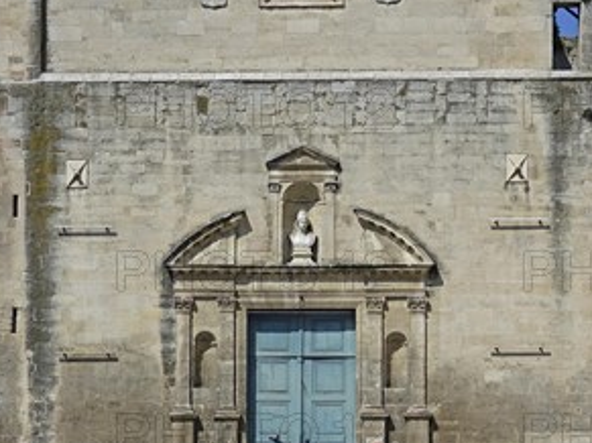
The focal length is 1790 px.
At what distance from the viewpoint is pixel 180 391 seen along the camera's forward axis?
2970 centimetres

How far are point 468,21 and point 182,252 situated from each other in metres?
6.19

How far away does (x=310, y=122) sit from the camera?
98.7 feet

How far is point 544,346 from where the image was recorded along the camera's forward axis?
2962 centimetres

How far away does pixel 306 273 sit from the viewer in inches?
1171

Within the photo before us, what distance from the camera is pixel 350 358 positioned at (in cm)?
2999

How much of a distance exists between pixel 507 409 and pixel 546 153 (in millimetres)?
4298

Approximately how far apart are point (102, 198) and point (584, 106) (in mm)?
8219

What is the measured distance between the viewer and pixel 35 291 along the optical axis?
3004cm

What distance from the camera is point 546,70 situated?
2992cm

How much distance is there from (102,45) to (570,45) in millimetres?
8168

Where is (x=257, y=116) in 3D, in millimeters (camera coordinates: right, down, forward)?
(-650, -1763, 30124)

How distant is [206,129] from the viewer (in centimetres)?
3014

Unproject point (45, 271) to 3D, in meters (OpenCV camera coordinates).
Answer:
(-4.19, 0.83, 30.09)

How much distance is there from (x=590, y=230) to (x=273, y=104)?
569 centimetres

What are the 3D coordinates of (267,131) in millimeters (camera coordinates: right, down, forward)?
(-479, -1522, 30099)

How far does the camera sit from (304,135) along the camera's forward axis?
30.1 meters

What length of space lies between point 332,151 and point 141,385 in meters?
5.03
